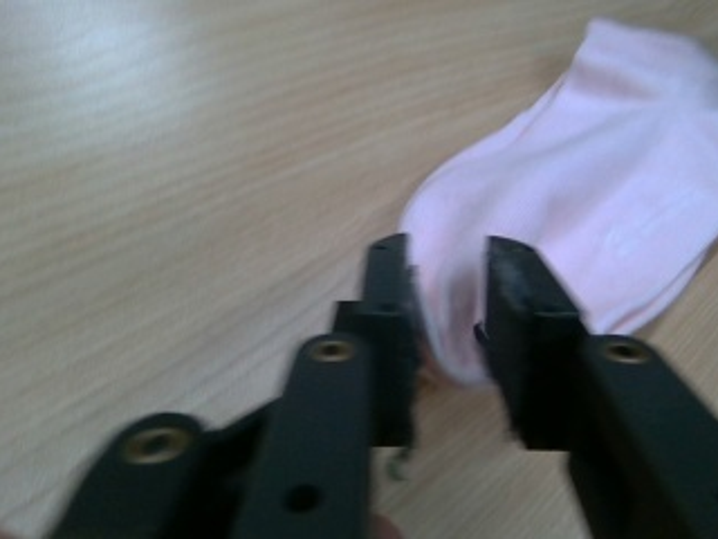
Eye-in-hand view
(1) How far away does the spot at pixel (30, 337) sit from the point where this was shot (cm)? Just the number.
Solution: 10.8
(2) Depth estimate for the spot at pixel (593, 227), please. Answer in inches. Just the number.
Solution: 5.2
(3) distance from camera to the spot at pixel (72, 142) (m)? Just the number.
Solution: 0.136
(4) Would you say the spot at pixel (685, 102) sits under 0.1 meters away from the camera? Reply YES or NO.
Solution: NO
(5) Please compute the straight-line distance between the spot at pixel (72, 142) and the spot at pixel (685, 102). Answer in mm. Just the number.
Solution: 208
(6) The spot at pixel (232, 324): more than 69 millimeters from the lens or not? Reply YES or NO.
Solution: YES
